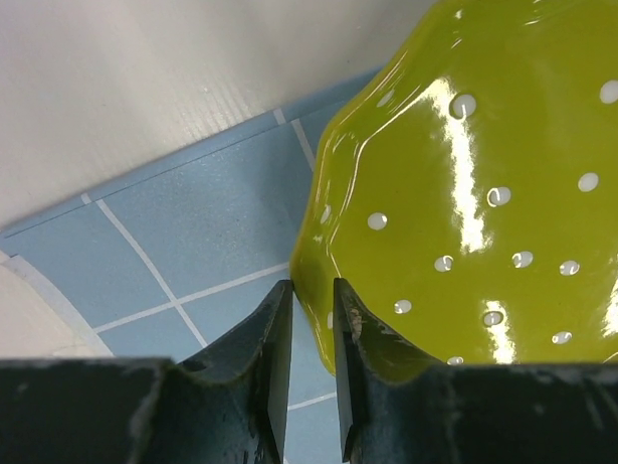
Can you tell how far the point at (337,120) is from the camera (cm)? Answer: It's about 13.5 cm away.
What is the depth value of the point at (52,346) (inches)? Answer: The camera is 7.5 in from the point at (52,346).
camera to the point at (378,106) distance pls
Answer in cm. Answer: Depth: 13.2 cm.
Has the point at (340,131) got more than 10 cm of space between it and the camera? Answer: yep
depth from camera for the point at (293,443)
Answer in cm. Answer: Its depth is about 22.7 cm.
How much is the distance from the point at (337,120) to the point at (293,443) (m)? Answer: They're about 0.187 m apart.
